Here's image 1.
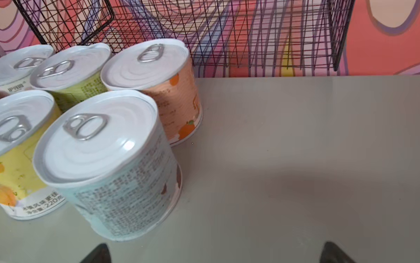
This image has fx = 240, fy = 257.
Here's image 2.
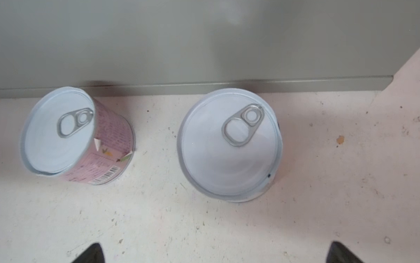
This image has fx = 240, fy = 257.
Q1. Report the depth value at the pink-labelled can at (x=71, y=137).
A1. around 0.195 m

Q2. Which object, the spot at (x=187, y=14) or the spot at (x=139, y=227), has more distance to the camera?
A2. the spot at (x=139, y=227)

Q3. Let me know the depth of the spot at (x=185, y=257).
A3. around 0.209 m

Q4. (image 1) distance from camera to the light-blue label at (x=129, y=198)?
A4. around 0.138 m

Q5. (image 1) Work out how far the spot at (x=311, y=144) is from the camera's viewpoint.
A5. around 0.185 m

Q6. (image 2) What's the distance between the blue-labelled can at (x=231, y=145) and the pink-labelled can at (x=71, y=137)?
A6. around 0.132 m

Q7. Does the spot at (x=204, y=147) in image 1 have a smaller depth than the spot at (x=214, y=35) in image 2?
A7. nope

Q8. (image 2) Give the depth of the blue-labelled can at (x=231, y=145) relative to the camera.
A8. around 0.164 m

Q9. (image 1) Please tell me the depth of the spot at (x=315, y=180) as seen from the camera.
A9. around 0.164 m

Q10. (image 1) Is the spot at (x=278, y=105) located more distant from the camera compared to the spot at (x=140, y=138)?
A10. yep

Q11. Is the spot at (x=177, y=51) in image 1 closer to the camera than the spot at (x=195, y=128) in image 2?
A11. nope

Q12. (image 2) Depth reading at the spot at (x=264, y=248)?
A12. around 0.197 m

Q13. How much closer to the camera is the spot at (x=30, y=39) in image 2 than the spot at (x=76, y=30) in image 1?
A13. 0.340 m

